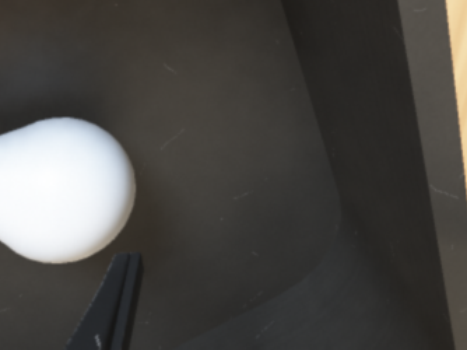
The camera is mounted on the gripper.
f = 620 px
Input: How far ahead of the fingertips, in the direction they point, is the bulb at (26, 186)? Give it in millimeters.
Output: 15 millimeters
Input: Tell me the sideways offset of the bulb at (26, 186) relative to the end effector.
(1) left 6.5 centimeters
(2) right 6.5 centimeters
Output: (1) left 6.5 centimeters
